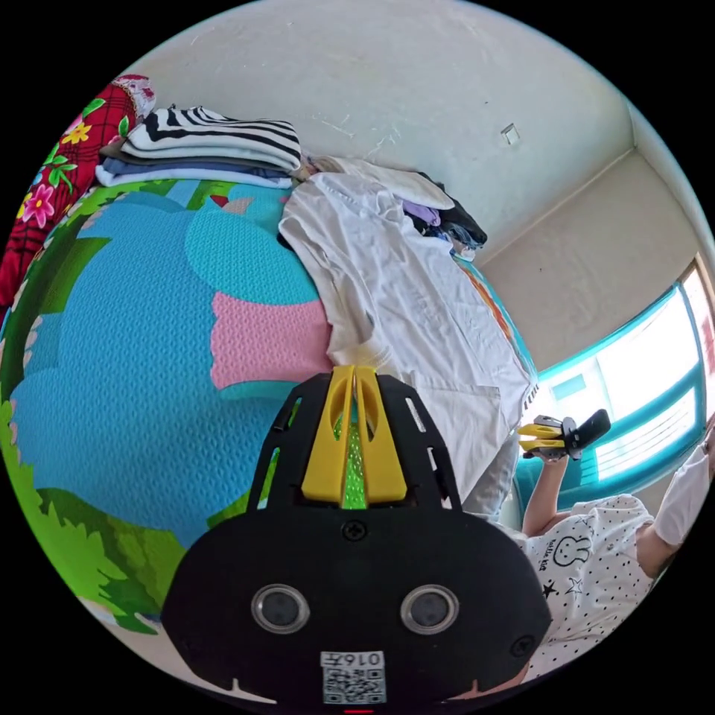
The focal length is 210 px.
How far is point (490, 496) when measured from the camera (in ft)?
1.59

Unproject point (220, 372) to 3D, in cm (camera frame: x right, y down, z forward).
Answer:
(-11.0, 0.5, 14.6)

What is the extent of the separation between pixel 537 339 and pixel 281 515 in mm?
2000

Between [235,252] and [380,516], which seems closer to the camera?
[380,516]

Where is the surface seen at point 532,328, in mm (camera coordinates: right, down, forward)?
(1434, -307, 1375)

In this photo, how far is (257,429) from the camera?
146 millimetres

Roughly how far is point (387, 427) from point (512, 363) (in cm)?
64.9

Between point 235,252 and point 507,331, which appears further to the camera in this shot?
point 507,331

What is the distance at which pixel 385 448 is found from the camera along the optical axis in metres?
0.07

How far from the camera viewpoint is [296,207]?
0.29m

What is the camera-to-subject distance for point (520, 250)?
4.292 ft

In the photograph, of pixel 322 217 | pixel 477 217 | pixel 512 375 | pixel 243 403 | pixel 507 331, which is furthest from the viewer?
pixel 477 217

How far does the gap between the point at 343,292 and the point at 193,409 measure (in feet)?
0.67

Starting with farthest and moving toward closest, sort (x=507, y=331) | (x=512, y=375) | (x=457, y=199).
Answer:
(x=457, y=199) > (x=507, y=331) > (x=512, y=375)

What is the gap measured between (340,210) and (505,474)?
83.6cm

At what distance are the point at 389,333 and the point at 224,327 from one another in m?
0.20

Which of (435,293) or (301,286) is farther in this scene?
(435,293)

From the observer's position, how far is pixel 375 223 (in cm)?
44.1

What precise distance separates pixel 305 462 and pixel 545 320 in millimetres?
1993

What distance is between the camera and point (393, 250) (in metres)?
0.41

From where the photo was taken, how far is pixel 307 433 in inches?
3.11

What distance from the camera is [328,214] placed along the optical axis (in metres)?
0.33

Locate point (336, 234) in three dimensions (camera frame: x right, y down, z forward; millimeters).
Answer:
(-38, -219, 314)
